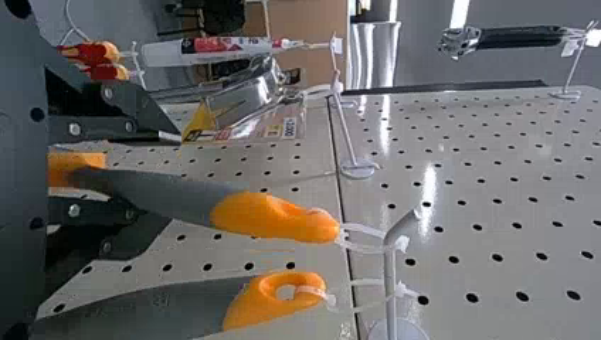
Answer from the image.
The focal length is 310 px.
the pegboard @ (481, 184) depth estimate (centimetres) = 27.1
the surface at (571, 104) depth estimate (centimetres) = 40.2
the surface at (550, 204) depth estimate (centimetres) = 24.5
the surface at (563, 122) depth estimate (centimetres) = 36.0
